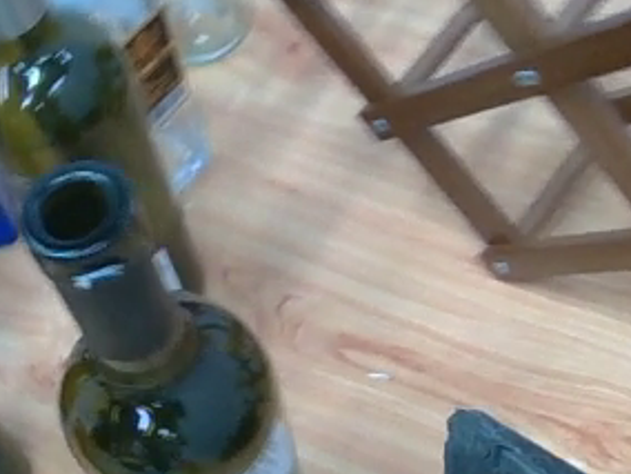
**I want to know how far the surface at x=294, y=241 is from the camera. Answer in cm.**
57 cm

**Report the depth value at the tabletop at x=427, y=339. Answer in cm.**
53 cm

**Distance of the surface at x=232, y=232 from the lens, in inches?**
23 in

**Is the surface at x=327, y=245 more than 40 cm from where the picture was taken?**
Yes

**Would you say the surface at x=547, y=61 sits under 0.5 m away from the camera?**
Yes

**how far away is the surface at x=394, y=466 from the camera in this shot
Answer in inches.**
19 in

